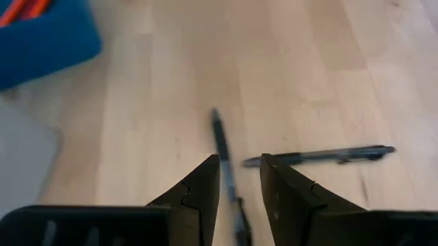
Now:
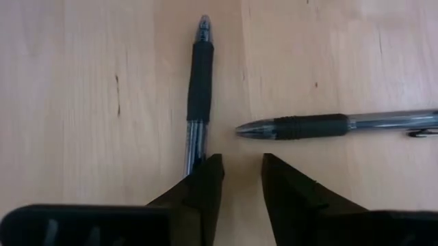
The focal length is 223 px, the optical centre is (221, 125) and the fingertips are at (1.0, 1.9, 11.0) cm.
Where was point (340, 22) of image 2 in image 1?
[297, 105]
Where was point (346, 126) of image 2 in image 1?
[300, 158]
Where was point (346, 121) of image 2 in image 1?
[300, 156]
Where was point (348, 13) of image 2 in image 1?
[300, 99]
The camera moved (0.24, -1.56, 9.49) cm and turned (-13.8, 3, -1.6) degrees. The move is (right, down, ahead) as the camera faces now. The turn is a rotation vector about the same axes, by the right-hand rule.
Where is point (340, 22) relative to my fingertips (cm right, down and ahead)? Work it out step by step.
Same point in image 1: (297, 105)
Lens distortion: small
Without the rotation = (297, 105) rotated by (13.8, -3, 1.6) degrees = (289, 51)
Shift in x = 289 - 340 = -51 px
Pixels from centre = 289 - 221 = 68 px
Depth = (focal length * move right - pixels from centre * move ahead) / shift = (223 * 0.24 - 68 * 9.49) / (-51) = (53.52 - 645.32) / (-51) = -591.8 / (-51) = 11.6 cm
Right of the camera ~ 6.3 cm
Down from the camera ~ -5.5 cm
Offset = (right, down, depth) - fingertips = (6.3, -5.5, 11.6) - (1.0, 1.9, 11.0) = (5.3, -7.4, 0.6) cm
Between the fingers? no
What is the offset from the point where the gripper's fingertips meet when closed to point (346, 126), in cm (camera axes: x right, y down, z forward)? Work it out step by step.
Same point in image 1: (300, 158)
Lens distortion: small
Without the rotation = (300, 158) rotated by (13.8, -3, 1.6) degrees = (286, 106)
Shift in x = 286 - 346 = -60 px
Pixels from centre = 286 - 221 = 65 px
Depth = (focal length * move right - pixels from centre * move ahead) / shift = (223 * 0.24 - 65 * 9.49) / (-60) = (53.52 - 616.85) / (-60) = -563.33 / (-60) = 9.4 cm
Right of the camera = (x - centre x) * depth / focal length = (346 - 221) * 9.4 / 223 = 5.3 cm
Down from the camera = (y - centre y) * depth / focal length = (126 - 125) * 9.4 / 223 = 0.0 cm
Offset = (right, down, depth) - fingertips = (5.3, 0.0, 9.4) - (1.0, 1.9, 11.0) = (4.3, -1.9, -1.6) cm
Between the fingers? no
